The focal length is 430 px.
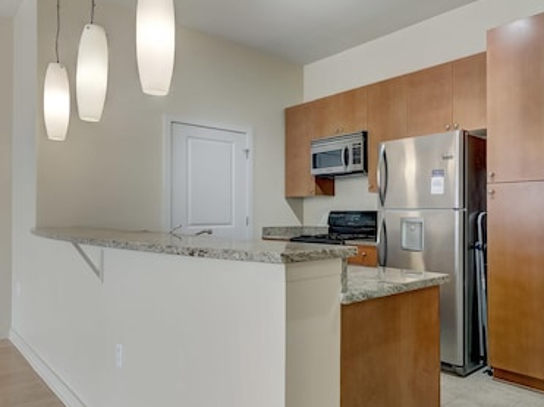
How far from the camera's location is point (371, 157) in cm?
394

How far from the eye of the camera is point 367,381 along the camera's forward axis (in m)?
1.35

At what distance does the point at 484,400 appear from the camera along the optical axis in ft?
8.01

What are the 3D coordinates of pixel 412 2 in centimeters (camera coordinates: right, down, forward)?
(117, -165, 343)

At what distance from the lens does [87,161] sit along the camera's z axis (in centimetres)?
364

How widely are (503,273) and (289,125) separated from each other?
9.54 feet

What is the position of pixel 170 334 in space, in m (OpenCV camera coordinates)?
(-0.37, 0.49, 1.66)

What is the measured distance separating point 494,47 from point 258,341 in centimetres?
261

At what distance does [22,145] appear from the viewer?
384 cm

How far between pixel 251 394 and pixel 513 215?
2200mm

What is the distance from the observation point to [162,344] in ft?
5.65

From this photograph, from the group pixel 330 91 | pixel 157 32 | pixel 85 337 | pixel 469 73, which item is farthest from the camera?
pixel 330 91

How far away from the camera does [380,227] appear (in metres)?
3.44

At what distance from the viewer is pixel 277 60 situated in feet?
16.1

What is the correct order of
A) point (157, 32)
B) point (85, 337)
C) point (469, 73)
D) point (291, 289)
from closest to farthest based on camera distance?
point (291, 289), point (157, 32), point (85, 337), point (469, 73)

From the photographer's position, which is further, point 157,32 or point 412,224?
point 412,224

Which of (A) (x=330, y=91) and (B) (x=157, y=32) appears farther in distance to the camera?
(A) (x=330, y=91)

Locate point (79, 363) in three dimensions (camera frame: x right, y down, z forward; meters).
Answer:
(-1.06, 0.91, 2.57)

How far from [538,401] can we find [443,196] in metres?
1.43

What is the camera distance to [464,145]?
2932 mm

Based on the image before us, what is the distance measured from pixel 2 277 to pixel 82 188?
133 centimetres

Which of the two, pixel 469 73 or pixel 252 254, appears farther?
pixel 469 73

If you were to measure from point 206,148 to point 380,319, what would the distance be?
3.24 meters
